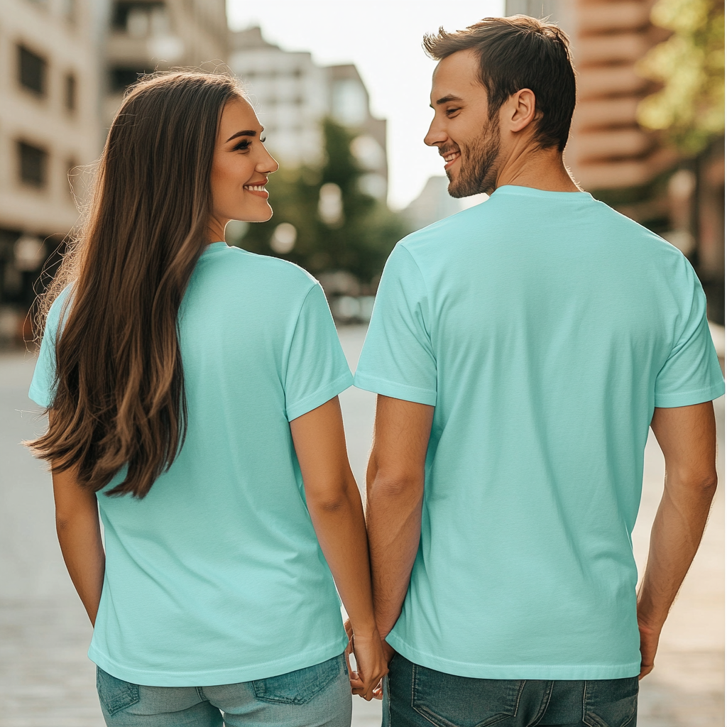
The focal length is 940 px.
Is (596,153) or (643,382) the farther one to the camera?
(596,153)

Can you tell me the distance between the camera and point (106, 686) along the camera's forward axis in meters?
1.98

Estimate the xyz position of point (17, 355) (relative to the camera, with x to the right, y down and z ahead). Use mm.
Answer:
(-10923, -258, 29641)

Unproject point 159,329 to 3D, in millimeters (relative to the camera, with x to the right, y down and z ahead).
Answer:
(-404, -68, 1858)

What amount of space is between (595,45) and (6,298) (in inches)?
1830

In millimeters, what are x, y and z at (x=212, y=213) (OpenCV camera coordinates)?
(-324, -323, 2020)

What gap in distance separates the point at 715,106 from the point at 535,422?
654 inches

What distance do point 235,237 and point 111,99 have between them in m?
11.9

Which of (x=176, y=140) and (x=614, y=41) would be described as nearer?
(x=176, y=140)

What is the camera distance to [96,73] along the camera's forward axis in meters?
41.5

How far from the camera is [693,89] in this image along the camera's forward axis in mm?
16828

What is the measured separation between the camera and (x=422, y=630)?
77.1 inches

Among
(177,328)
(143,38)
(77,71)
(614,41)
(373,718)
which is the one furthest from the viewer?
(614,41)

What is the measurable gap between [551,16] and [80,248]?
1407 millimetres

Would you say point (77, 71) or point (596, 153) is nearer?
point (77, 71)

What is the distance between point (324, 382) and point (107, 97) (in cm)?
4554

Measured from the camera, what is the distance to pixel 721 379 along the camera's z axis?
2.12 meters

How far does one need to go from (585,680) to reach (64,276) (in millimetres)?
1451

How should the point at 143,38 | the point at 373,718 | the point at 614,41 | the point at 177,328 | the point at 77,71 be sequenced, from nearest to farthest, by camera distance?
the point at 177,328 → the point at 373,718 → the point at 77,71 → the point at 143,38 → the point at 614,41

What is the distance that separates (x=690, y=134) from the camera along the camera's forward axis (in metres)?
17.6

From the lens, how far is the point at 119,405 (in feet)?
6.15

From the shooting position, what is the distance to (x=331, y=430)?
1.94 meters

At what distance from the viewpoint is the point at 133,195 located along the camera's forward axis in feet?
6.32
